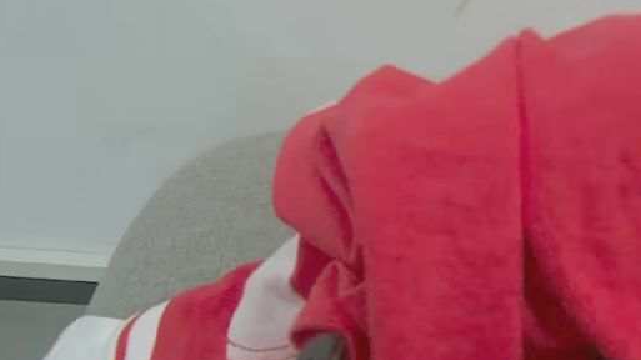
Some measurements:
The surface at (482, 38) lies at roughly 39.0cm from the camera.
The surface at (43, 118) lies at roughly 49.7cm from the camera.
The 3D distance between the surface at (43, 118) and the surface at (442, 58) comes to 28.5cm.
